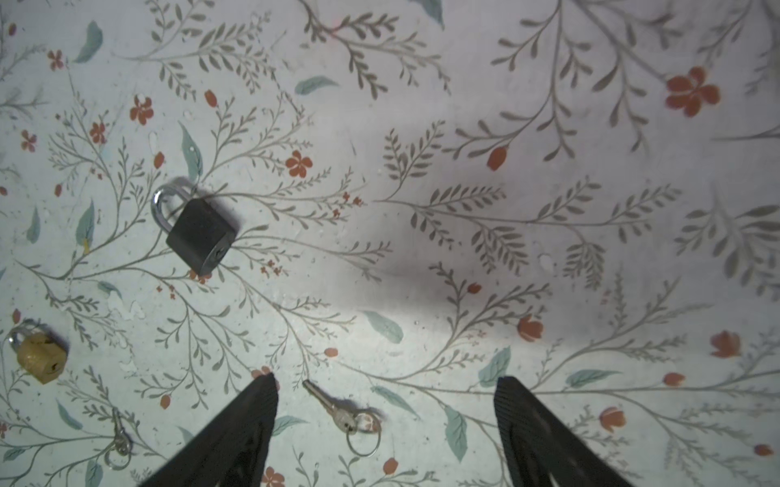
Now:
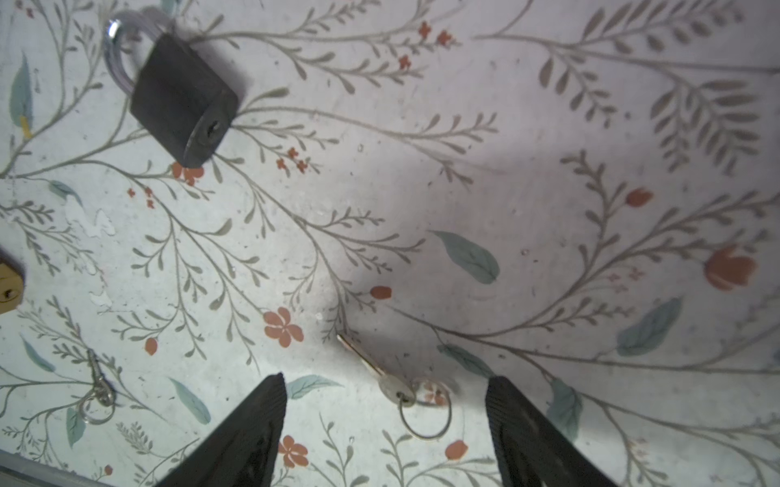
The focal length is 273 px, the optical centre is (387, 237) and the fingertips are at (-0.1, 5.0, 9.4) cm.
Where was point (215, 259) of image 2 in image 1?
[218, 334]
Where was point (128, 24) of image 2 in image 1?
[167, 191]
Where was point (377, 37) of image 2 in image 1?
[319, 199]
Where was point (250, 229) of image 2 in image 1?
[242, 312]
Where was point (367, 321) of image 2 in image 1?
[323, 373]
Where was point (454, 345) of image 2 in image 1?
[381, 386]
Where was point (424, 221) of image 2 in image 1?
[355, 304]
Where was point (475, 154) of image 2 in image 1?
[380, 264]
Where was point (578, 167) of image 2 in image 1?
[439, 271]
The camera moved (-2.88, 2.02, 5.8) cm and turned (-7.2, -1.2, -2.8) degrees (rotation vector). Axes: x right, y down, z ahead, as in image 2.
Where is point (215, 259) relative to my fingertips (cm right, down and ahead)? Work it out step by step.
In image 1: (218, 334)
Lens distortion: small, but non-square pixels can throw off triangulation
Depth ≈ 11.8 cm
Right of the camera = (x − centre x) × depth / focal length = (215 − 387) × 11.8 / 273 = -7.4 cm
Down from the camera = (y − centre y) × depth / focal length = (259 − 237) × 11.8 / 273 = 1.0 cm
Offset = (right, down, depth) − fingertips = (-7.4, 1.0, 11.8) − (-0.1, 5.0, 9.4) = (-7.3, -4.0, 2.4) cm
Between the fingers? no
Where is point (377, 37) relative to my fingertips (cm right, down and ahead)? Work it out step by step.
In image 1: (319, 199)
Lens distortion: small
With the camera's turn undone = (319, 199) rotated by (7.2, 1.2, 2.8) degrees = (326, 160)
Disparity in y = 160 − 37 = 123 px
Pixels from centre = 160 − 237 = -77 px
Depth = (focal length × move down − pixels from centre × move ahead) / disparity = (273 × 2.02 − (-77) × 5.8) / 123 = (551.46 − (-446.6)) / 123 = 998.06 / 123 = 8.1 cm
Right of the camera ≈ -0.3 cm
Down from the camera ≈ -5.6 cm
Offset = (right, down, depth) − fingertips = (-0.3, -5.6, 8.1) − (-0.1, 5.0, 9.4) = (-0.2, -10.6, -1.3) cm
Between the fingers? no
